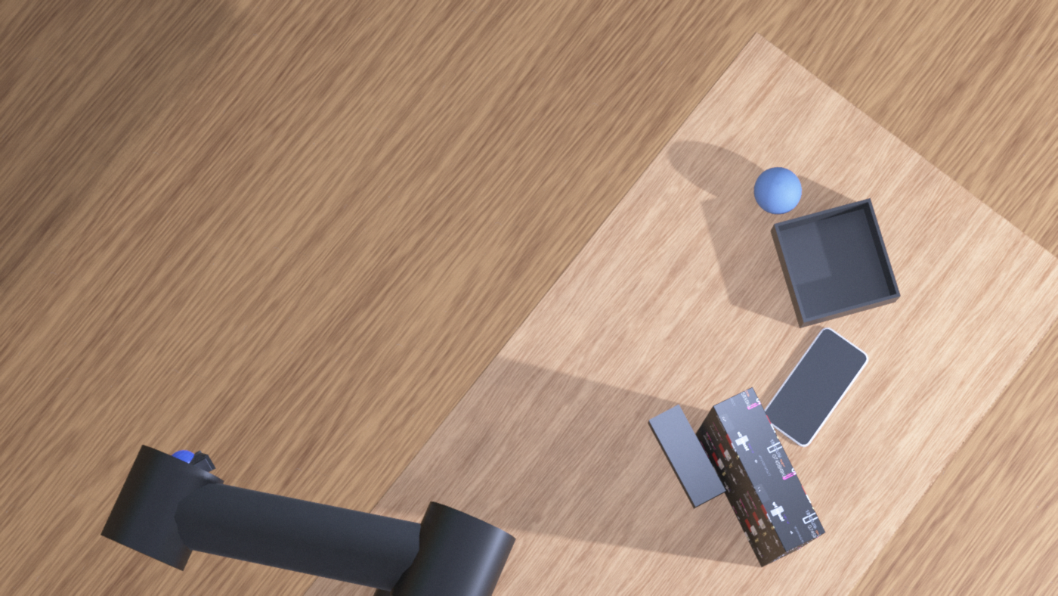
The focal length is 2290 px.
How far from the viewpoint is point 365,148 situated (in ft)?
13.809

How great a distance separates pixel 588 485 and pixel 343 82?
4.337 ft

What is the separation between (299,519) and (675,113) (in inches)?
75.97

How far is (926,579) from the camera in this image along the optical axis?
407.1 centimetres

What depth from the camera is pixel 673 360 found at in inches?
125.90

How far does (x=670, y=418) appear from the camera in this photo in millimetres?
3151

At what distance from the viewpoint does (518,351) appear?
125.93 inches

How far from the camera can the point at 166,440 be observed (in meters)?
4.106

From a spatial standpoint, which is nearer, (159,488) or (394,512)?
(159,488)

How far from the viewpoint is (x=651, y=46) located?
4.249 m

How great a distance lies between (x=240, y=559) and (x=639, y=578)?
803mm

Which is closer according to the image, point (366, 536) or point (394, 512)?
point (366, 536)

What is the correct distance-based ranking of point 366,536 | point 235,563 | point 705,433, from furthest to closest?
point 235,563 → point 705,433 → point 366,536

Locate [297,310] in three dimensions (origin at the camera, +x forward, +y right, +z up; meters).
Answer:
(4.152, -0.419, -0.023)

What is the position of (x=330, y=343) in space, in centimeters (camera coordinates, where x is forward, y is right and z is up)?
(414.1, -35.8, -8.3)

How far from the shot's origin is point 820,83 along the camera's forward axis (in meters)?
3.274

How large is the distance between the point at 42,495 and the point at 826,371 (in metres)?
1.584
